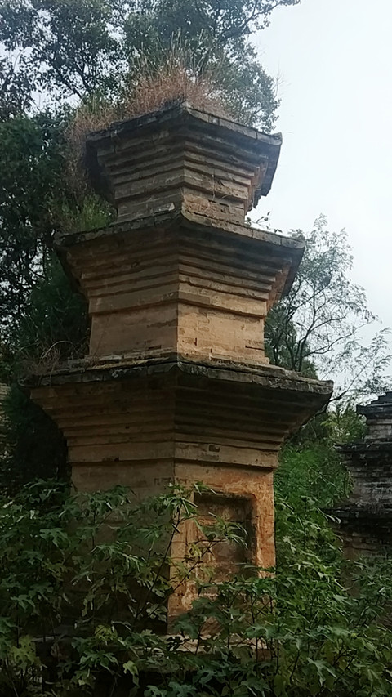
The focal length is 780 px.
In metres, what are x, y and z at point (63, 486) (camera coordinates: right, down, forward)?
(-0.97, 1.01, 5.59)

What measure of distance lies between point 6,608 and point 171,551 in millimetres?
994

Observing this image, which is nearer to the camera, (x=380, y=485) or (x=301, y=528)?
(x=301, y=528)

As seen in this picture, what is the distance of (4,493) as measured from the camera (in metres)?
6.52

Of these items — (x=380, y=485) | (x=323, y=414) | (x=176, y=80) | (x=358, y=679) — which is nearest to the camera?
(x=358, y=679)

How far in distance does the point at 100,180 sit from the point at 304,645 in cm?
387

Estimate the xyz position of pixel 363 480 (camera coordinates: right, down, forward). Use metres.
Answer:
(2.05, 1.62, 9.51)

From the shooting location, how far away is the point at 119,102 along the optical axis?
6.50 meters

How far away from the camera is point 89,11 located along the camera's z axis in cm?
1582

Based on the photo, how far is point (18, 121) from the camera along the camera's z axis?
12.5m

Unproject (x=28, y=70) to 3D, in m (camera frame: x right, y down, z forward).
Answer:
(-3.20, -5.29, 15.12)

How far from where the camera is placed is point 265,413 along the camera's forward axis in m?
4.88

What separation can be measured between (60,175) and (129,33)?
497 cm

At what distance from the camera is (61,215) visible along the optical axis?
11597 mm

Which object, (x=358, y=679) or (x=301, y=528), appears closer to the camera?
(x=358, y=679)

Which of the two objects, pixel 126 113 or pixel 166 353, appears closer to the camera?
pixel 166 353

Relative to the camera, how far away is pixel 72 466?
507 centimetres

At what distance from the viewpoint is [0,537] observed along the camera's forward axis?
13.4 feet

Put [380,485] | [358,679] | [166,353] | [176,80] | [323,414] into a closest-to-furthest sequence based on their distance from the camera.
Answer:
[358,679]
[166,353]
[176,80]
[380,485]
[323,414]

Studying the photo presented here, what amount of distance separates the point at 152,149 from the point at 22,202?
7.17 meters

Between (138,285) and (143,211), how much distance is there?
617 mm

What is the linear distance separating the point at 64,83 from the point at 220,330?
12.0 metres

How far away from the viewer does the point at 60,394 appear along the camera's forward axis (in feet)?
16.0
